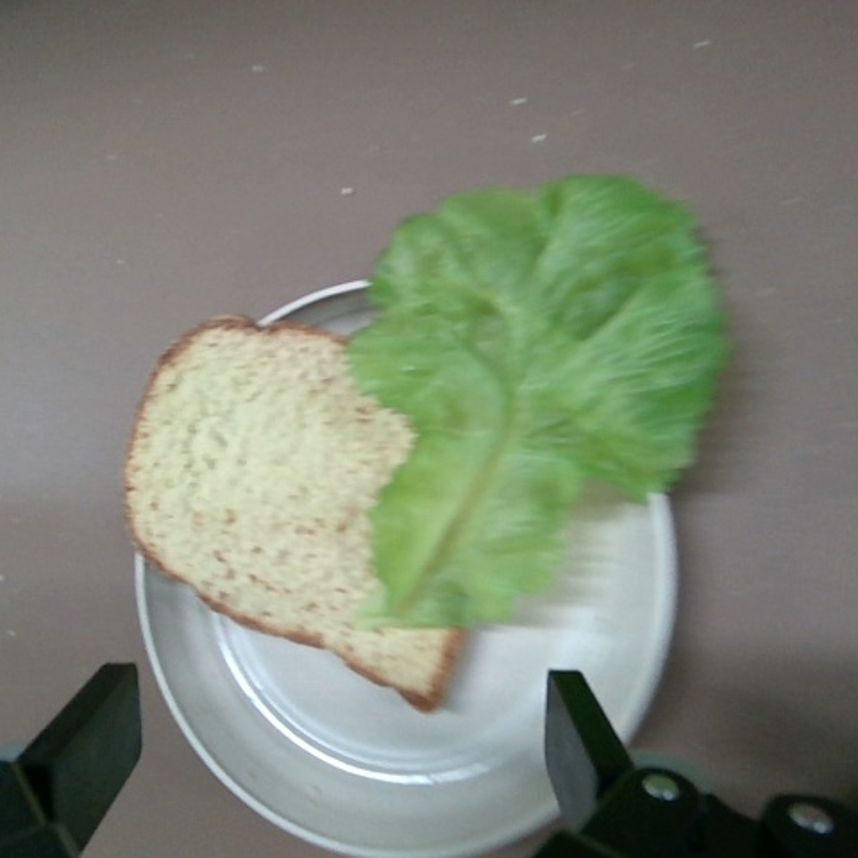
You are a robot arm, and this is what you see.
The lettuce located at (533, 385) on the left side of the tool? -> Nope
For alignment with the bread located at (254, 492), is a rightward move of the end effector required? -> Nope
Along the approach axis only, how far from the fingertips to the lettuce located at (533, 385)? No need to be exact. -> The lettuce located at (533, 385) is 6 centimetres ahead.
